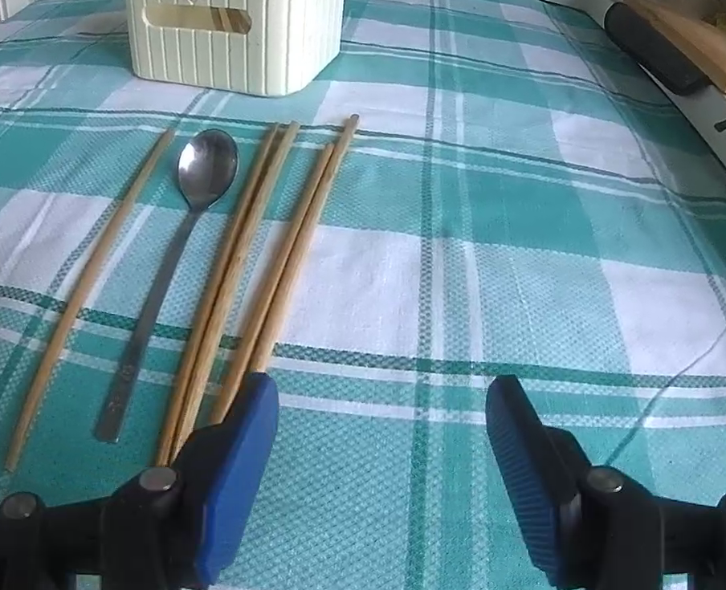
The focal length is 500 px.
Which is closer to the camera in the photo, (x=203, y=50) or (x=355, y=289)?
(x=355, y=289)

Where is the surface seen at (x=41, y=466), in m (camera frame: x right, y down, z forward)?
(-0.119, 0.067, 0.148)

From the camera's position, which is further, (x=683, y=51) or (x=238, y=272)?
(x=683, y=51)

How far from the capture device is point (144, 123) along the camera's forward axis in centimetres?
30.2

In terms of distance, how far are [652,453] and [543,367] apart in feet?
0.206

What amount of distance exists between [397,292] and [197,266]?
94 millimetres

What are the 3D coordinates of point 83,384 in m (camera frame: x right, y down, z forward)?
(-0.113, 0.038, 0.175)

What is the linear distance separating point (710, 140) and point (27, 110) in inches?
23.08

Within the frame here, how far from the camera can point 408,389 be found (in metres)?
0.191

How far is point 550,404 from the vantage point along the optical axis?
7.46 inches

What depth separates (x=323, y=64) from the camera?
37.1cm

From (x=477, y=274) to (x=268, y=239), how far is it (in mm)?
104

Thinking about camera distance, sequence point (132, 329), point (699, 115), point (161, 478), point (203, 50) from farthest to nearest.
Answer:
point (699, 115)
point (203, 50)
point (132, 329)
point (161, 478)

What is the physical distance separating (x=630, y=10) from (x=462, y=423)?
23.43 inches

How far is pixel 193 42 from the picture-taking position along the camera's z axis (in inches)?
12.46

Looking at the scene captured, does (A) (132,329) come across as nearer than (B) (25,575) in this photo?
No

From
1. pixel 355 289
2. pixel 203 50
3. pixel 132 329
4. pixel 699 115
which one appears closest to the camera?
pixel 132 329

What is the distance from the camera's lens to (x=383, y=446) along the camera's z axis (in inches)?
6.85

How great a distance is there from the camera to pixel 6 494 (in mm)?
137

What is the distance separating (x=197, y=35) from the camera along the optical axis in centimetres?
31.2

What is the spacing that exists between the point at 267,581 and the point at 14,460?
0.344 feet

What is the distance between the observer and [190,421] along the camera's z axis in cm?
16.9

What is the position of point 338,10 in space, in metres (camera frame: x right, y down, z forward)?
(-0.022, -0.235, 0.360)
